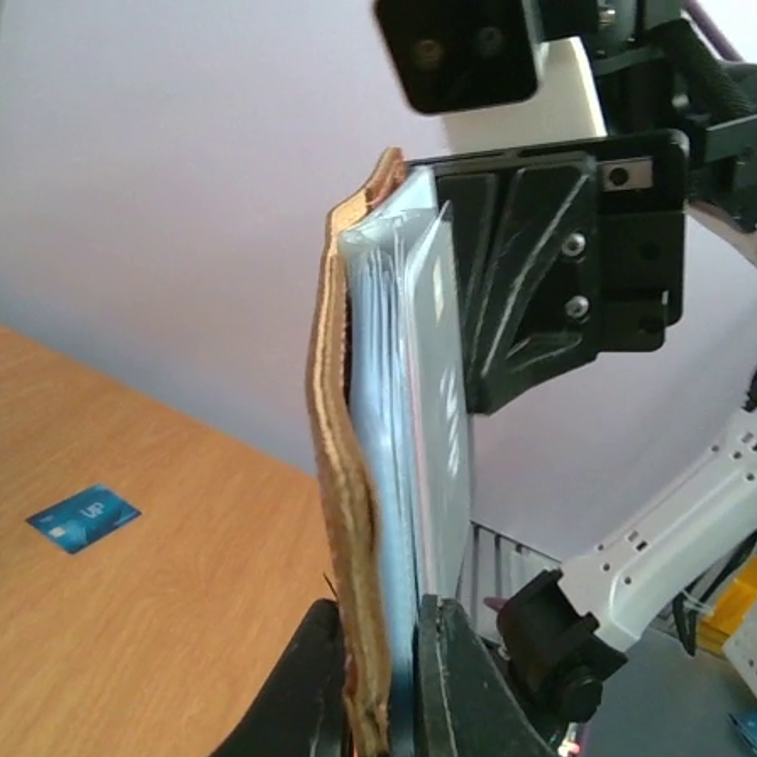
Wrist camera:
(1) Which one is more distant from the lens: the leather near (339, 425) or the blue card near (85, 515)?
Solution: blue card
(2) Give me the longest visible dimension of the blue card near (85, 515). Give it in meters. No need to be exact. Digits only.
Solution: 0.08
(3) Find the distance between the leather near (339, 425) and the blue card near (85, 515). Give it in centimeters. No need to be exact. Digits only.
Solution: 56
